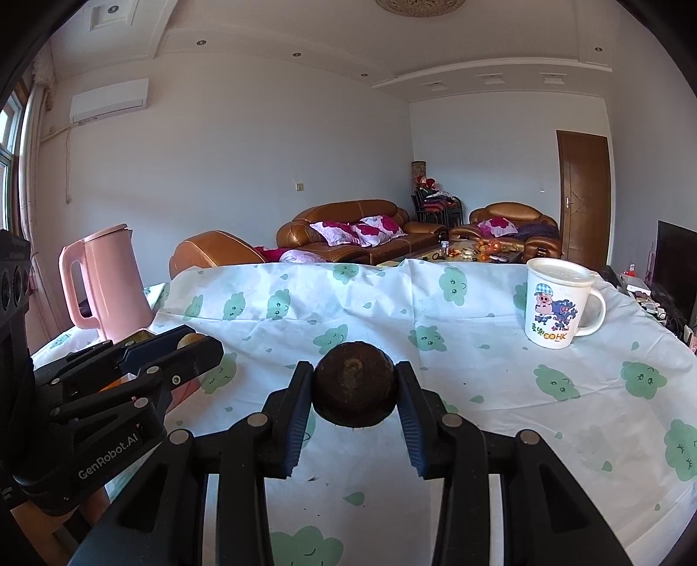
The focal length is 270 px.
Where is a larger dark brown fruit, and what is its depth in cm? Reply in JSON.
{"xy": [354, 390], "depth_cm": 10.5}
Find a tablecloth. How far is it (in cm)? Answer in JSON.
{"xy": [370, 305], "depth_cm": 40.5}
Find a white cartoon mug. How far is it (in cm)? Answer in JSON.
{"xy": [558, 303], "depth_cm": 24.2}
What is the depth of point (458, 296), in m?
0.381
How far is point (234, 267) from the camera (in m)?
0.503
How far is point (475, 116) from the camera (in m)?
3.244
